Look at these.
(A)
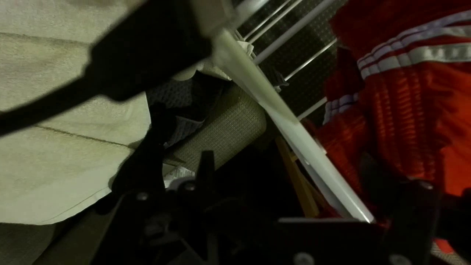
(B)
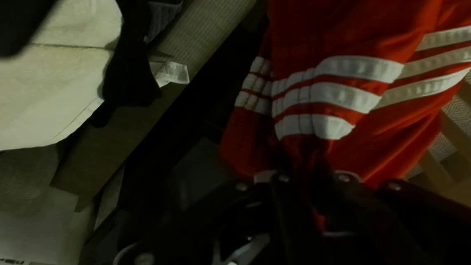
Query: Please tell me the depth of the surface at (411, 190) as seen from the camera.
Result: Close to 11.6 cm.
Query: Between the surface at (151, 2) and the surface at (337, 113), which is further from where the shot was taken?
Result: the surface at (151, 2)
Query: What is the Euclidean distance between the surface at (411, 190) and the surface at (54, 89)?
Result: Just about 47.5 cm.
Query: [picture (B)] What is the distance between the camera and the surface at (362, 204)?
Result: Approximately 10.1 cm.
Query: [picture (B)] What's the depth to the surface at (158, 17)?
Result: Roughly 55.6 cm.
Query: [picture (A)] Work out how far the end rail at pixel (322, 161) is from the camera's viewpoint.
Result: Close to 20.0 cm.
